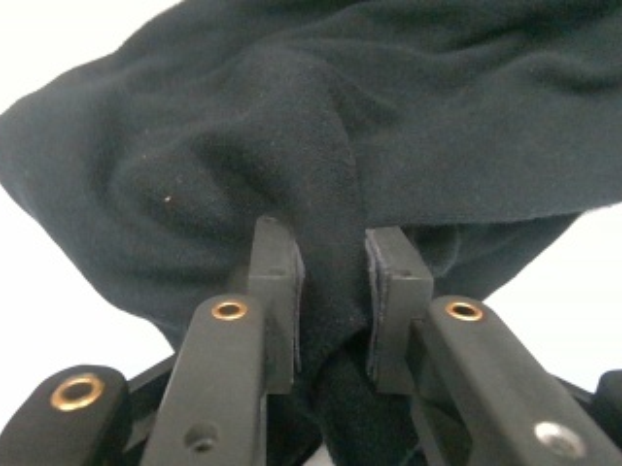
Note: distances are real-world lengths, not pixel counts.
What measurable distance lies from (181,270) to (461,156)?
8.4cm

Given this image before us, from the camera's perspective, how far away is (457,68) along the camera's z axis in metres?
0.15

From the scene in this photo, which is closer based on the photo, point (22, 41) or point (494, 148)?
point (494, 148)

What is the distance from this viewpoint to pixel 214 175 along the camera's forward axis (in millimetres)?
114

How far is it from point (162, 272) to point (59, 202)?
36 millimetres

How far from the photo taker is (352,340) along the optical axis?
0.09 meters

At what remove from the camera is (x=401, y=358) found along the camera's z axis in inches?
3.31

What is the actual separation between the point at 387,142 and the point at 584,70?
0.08m

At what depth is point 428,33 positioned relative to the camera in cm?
16.5

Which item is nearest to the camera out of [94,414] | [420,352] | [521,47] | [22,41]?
[94,414]

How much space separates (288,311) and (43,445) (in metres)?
0.04

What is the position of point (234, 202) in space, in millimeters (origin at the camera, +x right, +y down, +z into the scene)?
(-21, -8, 112)

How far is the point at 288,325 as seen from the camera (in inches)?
3.24

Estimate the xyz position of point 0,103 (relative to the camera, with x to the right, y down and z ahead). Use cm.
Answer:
(-13.5, -5.7, 17.6)

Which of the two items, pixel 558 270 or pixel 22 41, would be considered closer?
pixel 558 270

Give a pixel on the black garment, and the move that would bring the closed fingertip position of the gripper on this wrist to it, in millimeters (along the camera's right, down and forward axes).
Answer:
(304,156), offset (-5, -28, -6)

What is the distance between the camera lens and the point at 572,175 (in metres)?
0.13

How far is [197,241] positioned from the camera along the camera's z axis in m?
0.11
